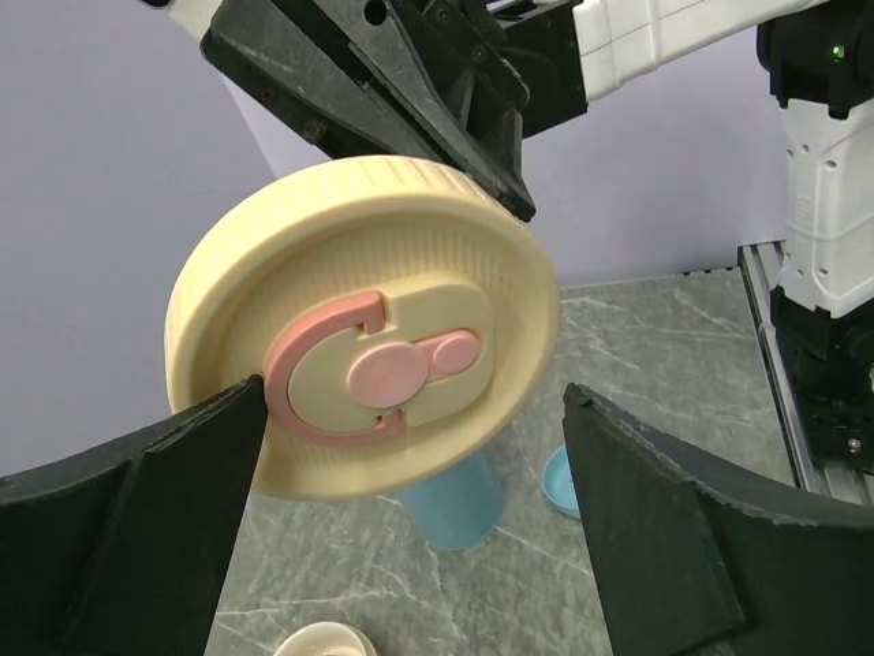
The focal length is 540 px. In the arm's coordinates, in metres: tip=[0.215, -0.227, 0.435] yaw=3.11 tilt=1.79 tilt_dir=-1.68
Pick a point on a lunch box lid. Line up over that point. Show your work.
Lunch box lid: at (369, 383)
Spot straight below the gripper: (413, 394)
Offset right in the image ~ -0.011 m
Offset up in the image ~ 0.003 m
Image right, in the arm's axes = (cos(yaw), sin(yaw)) = (cos(3.11), sin(3.11)) = (-1.000, 0.032)
Image up, in the arm's axes = (-sin(yaw), cos(yaw)) = (-0.032, -1.000)
Move = offset right * image right + offset up * image up = -0.011 * (-1.000, 0.032) + 0.003 * (-0.032, -1.000) = (0.011, -0.003) m
Target = tip + move = (0.215, -0.227) + (0.011, -0.003) = (0.226, -0.230) m
Length of the move = sqrt(0.011**2 + (-0.003)**2) = 0.011 m
Lined up before moving (within 0.02 m)? 0.011 < 0.02, so yes
